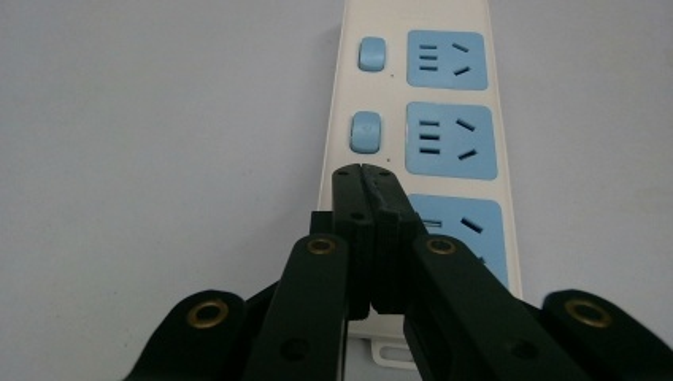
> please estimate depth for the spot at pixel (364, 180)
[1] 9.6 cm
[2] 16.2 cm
1
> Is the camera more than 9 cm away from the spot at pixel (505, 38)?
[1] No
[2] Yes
2
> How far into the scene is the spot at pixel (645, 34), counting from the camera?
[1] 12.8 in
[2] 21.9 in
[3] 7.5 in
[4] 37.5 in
3
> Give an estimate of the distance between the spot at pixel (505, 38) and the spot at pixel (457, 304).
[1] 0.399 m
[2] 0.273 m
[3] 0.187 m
3
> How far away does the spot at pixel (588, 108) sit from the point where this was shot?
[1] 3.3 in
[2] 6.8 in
2
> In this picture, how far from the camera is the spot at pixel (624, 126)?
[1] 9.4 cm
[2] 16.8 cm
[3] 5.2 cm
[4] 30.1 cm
2
